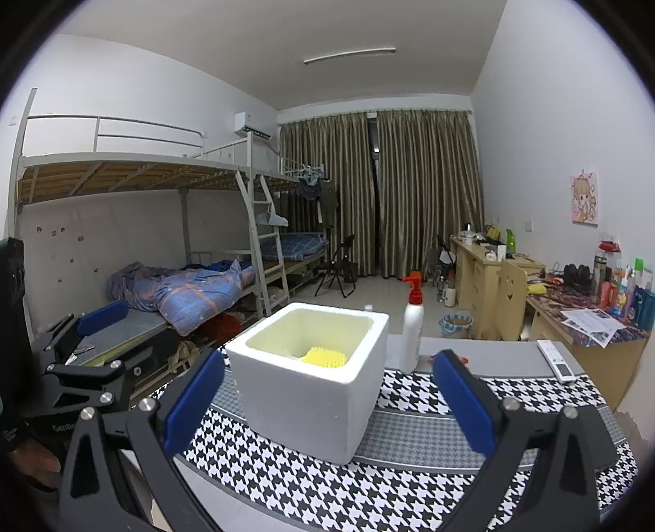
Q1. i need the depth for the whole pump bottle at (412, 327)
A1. The whole pump bottle at (412, 327) sits about 0.444 metres away.

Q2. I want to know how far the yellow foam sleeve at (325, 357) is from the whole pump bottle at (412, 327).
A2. Just about 0.177 metres.

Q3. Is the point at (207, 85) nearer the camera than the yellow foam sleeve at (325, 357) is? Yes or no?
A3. No.

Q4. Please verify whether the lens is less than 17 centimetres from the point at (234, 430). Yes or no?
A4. No.

